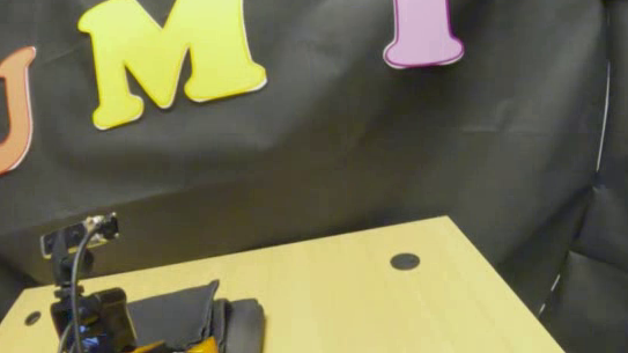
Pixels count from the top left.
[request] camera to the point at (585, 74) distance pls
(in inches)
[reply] roughly 24.5 in
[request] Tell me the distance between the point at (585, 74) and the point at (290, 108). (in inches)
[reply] roughly 24.6 in
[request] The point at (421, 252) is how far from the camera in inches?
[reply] roughly 25.6 in
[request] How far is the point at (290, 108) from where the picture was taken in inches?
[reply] roughly 26.1 in
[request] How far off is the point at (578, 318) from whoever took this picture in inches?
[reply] roughly 30.4 in
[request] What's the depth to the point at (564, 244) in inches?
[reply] roughly 30.9 in
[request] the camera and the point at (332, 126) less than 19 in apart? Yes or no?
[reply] no
